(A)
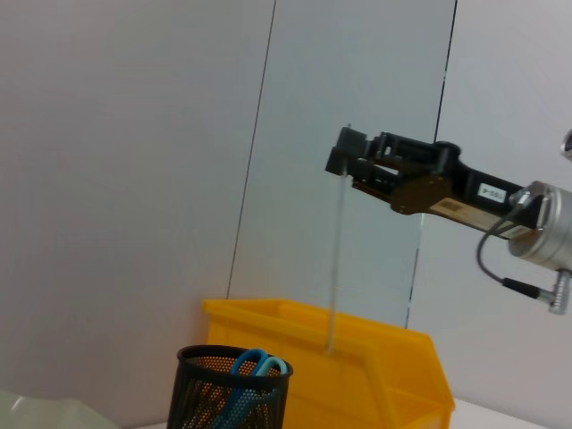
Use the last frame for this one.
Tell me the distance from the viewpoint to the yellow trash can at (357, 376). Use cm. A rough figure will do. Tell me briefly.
Somewhere near 45 centimetres.

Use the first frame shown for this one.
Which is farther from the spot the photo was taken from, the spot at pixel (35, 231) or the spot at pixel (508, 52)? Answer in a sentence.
The spot at pixel (508, 52) is further away.

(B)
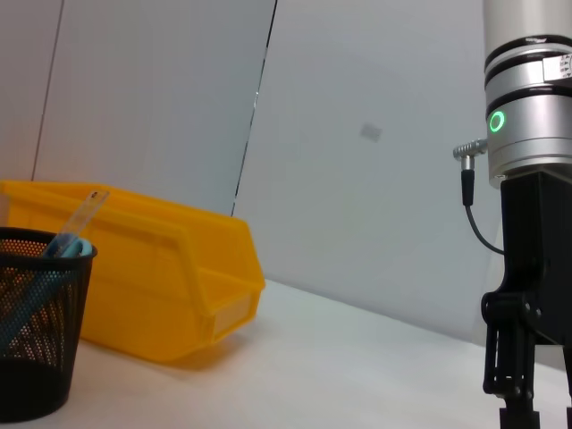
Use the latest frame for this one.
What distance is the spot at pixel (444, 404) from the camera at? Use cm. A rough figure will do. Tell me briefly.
About 52 centimetres.

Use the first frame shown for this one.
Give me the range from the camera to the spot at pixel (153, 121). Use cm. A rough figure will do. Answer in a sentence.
It's roughly 49 centimetres from the lens.

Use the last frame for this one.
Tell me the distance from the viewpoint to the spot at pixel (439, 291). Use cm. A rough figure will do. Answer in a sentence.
It's roughly 80 centimetres from the lens.

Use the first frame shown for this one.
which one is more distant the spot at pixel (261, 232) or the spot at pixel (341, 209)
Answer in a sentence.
The spot at pixel (341, 209), it's more distant.

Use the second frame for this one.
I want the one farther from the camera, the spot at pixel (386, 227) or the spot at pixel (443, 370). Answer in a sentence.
The spot at pixel (386, 227) is the farther one.

